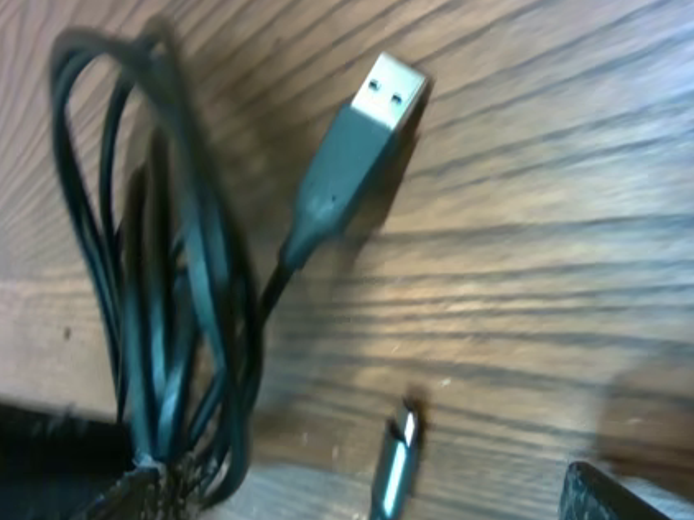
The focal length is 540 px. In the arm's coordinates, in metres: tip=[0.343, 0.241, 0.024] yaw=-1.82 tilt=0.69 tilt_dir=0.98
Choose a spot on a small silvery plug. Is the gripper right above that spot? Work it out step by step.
Small silvery plug: at (393, 459)
Going straight down, the gripper lands at: (474, 420)
Error right in the picture ≈ -0.022 m
Error up in the picture ≈ -0.017 m
Picture right, in the arm's axes = (cos(yaw), sin(yaw)) = (cos(-1.82), sin(-1.82)) = (-0.247, -0.969)
Picture up, in the arm's axes = (-sin(yaw), cos(yaw)) = (0.969, -0.247)
Move = error right * picture right + error up * picture up = -0.022 * (-0.247, -0.969) + (-0.017) * (0.969, -0.247) = (-0.011, 0.026) m
Target = tip + move = (0.343, 0.241) + (-0.011, 0.026) = (0.332, 0.267) m
Length of the move = sqrt((-0.011)^2 + 0.026^2) = 0.028 m
Lined up (within 0.02 m)? 0.028 >= 0.02, so no
